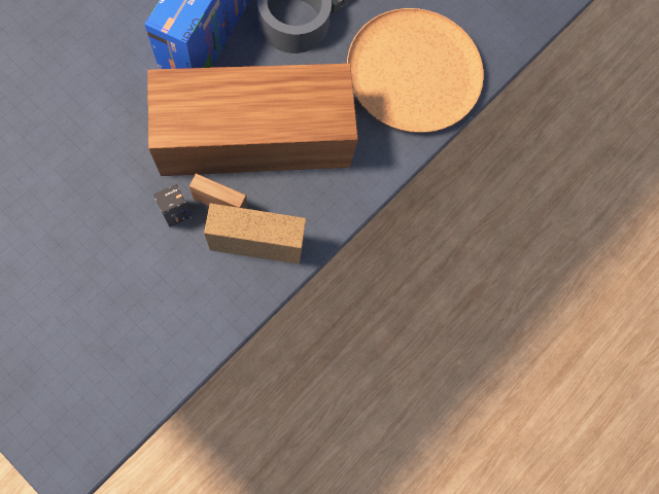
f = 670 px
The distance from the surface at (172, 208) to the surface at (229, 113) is 13.6 cm.
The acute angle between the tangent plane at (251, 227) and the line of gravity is 90°.
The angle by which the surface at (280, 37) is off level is 89°.
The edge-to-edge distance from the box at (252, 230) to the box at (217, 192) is 0.9 cm.
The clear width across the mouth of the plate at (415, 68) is 19.3 cm.
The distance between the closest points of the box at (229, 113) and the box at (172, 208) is 3.5 cm.
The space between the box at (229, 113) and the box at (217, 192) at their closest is 1.8 cm.
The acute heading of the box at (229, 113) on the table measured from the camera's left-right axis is 5°.
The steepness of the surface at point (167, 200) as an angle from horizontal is 0°.
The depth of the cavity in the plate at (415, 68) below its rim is 1.3 cm.
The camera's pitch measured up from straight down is 16°.
